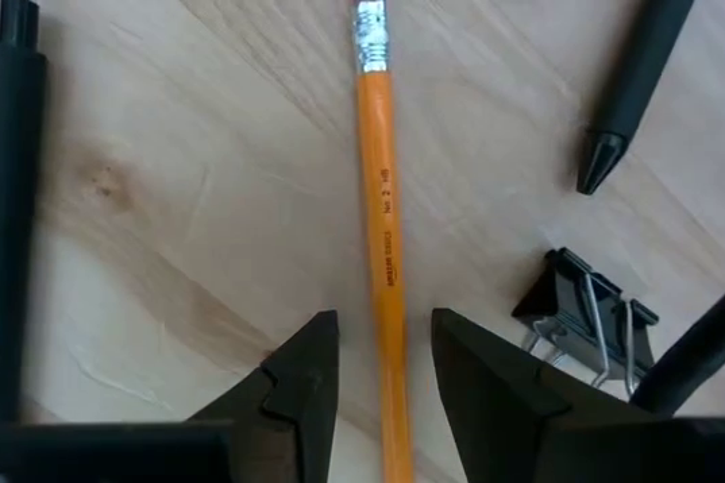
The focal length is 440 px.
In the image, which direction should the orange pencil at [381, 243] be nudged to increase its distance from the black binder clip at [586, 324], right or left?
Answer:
left
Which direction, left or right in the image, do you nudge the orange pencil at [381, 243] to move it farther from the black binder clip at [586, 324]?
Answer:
left
